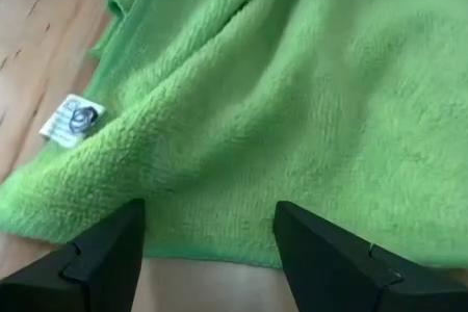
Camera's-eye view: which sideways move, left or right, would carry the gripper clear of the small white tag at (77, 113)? right
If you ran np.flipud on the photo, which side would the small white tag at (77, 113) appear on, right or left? left
